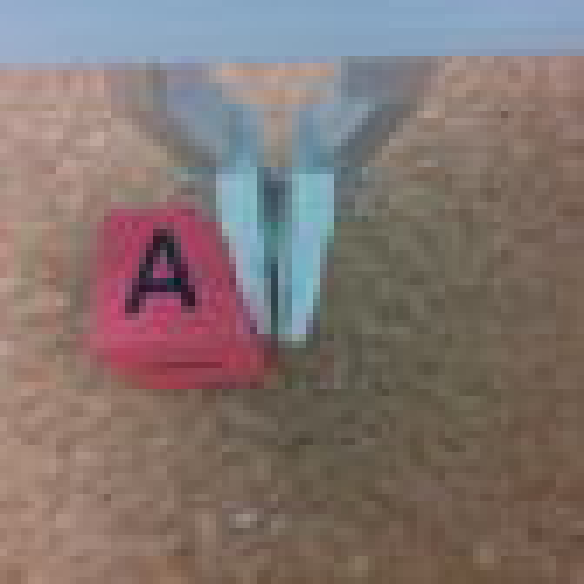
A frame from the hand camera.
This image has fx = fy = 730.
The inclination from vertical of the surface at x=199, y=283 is 76 deg.
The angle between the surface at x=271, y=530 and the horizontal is 0 deg.
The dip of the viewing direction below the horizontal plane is 65 deg.
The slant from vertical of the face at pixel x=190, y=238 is 66 deg.
